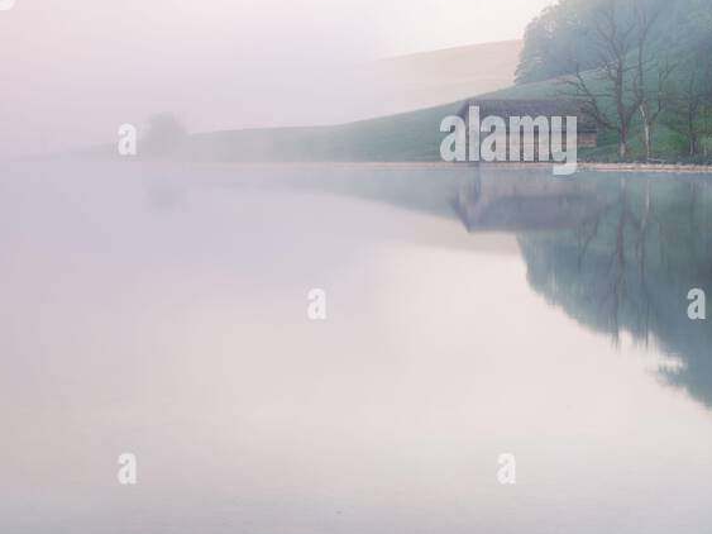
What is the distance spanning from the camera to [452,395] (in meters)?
15.3

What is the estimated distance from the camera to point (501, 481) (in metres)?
11.1

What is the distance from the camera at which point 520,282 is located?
2711cm

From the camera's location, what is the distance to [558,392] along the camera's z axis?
49.5 ft

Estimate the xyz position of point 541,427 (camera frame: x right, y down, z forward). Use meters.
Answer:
(1.87, 1.61, 13.27)

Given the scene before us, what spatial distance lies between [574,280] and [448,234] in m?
14.8

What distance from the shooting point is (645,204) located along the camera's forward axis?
5726 centimetres

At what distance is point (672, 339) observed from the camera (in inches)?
733

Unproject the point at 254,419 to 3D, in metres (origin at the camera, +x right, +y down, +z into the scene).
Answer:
(-1.03, 1.58, 14.12)

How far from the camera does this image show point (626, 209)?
53068 millimetres

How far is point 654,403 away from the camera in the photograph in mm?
14227

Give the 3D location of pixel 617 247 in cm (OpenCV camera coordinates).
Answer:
(680, -50, 3393)

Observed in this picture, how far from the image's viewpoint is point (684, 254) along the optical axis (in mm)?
31124

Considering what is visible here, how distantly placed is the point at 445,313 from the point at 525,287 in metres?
4.09
